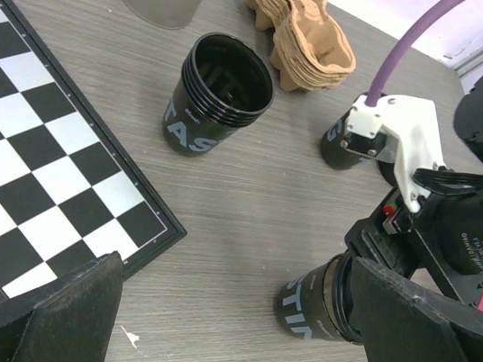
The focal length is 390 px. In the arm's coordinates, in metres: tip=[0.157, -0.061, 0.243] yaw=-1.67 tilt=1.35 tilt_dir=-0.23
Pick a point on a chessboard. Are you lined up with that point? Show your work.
Chessboard: at (7, 193)
Going straight down, the gripper lands at: (101, 336)
Gap right in the picture ≈ -0.094 m
Gap up in the picture ≈ 0.104 m
Picture right, in the arm's axes = (cos(yaw), sin(yaw)) = (cos(-1.67), sin(-1.67)) = (-0.099, -0.995)
Picture up, in the arm's axes = (-sin(yaw), cos(yaw)) = (0.995, -0.099)
Move = gap right × picture right + gap up × picture up = -0.094 × (-0.099, -0.995) + 0.104 × (0.995, -0.099) = (0.113, 0.083) m
Target = tip + move = (0.157, -0.061) + (0.113, 0.083) = (0.270, 0.022) m
Length of the move = √(0.113² + 0.083²) = 0.140 m
Lined up (within 0.02 m)? 0.140 ≥ 0.02, so no
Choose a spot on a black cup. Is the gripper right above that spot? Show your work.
Black cup: at (238, 72)
Going straight down, the gripper lands at: (101, 336)
Gap right in the picture ≈ 0.081 m
Gap up in the picture ≈ 0.261 m
Picture right, in the arm's axes = (cos(yaw), sin(yaw)) = (cos(-1.67), sin(-1.67)) = (-0.099, -0.995)
Picture up, in the arm's axes = (-sin(yaw), cos(yaw)) = (0.995, -0.099)
Move = gap right × picture right + gap up × picture up = 0.081 × (-0.099, -0.995) + 0.261 × (0.995, -0.099) = (0.252, -0.106) m
Target = tip + move = (0.157, -0.061) + (0.252, -0.106) = (0.409, -0.167) m
Length of the move = √(0.252² + (-0.106)²) = 0.273 m
Lined up (within 0.02 m)? 0.273 ≥ 0.02, so no
